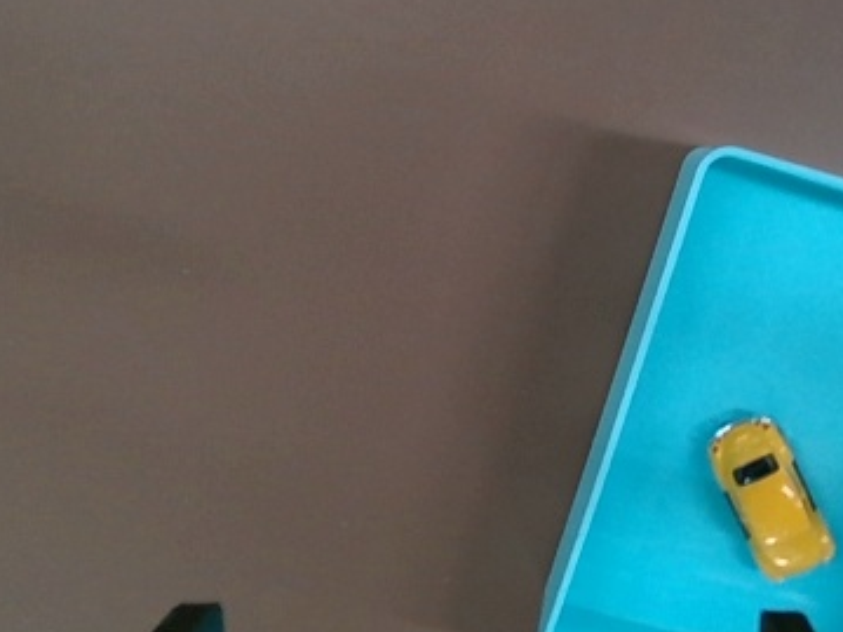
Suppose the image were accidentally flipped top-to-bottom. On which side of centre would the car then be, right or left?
Right.
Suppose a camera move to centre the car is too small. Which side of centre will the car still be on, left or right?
Right.
